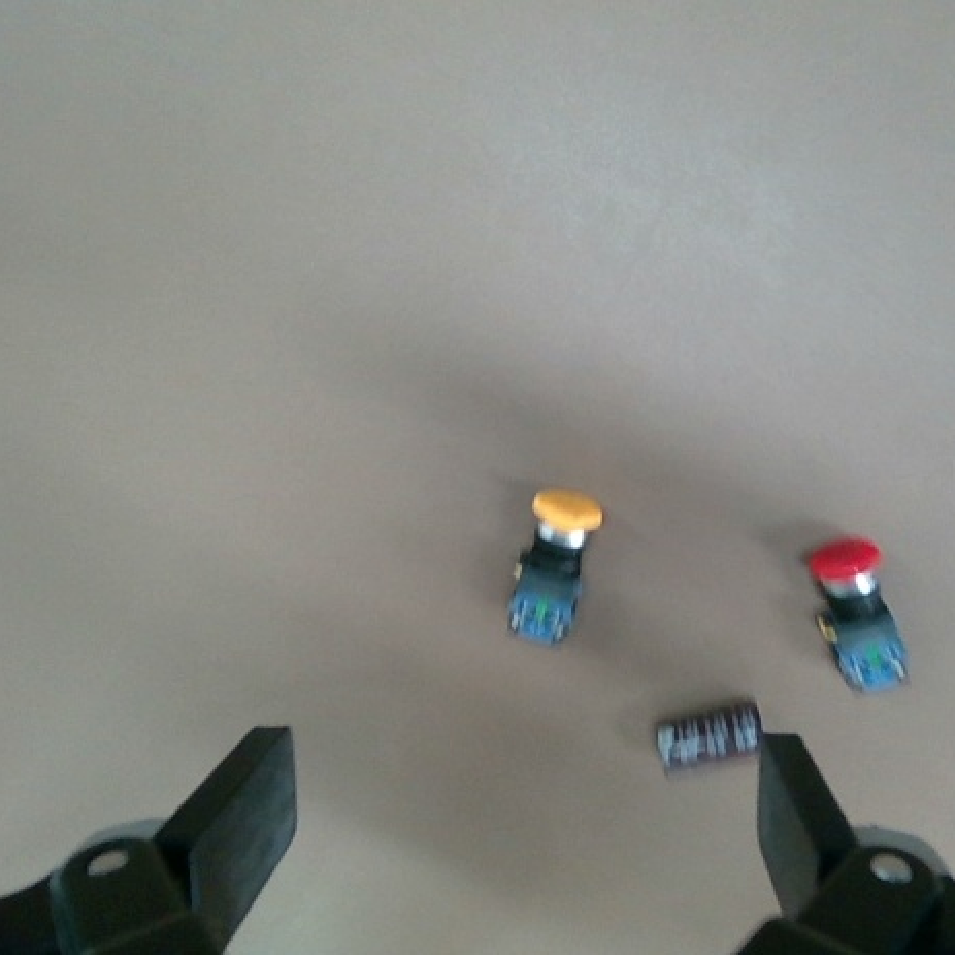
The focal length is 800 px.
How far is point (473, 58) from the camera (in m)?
0.41
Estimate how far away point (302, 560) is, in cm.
47.6
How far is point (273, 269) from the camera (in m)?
0.44
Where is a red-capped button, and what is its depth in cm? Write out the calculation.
Pixel: (850, 557)
Edge pixels: (809, 568), (879, 550)
Apparent size = √((879 − 809)² + (568 − 550)²) = 72 px
Physical size ≈ 3.9 cm
Depth = focal length × physical size ÷ apparent size = 800 × 3.9 ÷ 72 = 43.3 cm
